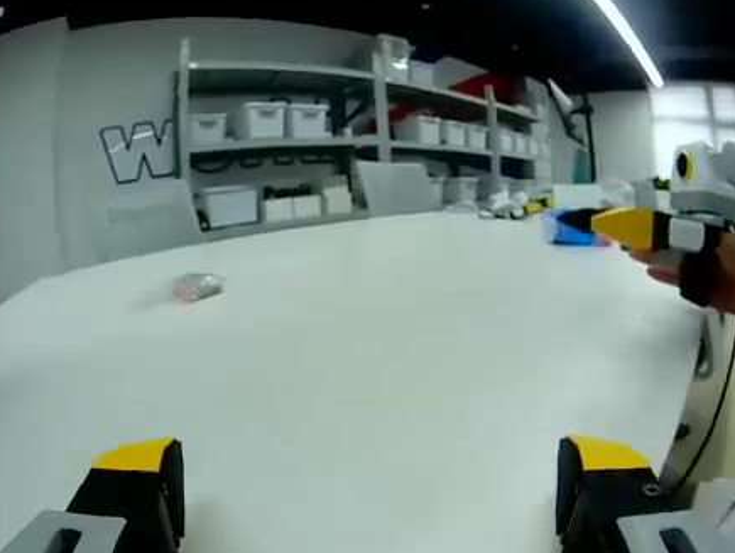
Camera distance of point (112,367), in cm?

About 22.6 cm.

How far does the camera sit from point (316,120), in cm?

About 241.3 cm.

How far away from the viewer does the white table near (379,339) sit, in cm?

About 26.3 cm.

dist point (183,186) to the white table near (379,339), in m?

About 1.407 m.

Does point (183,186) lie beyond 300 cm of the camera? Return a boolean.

False

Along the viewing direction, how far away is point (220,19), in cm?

About 237.2 cm.

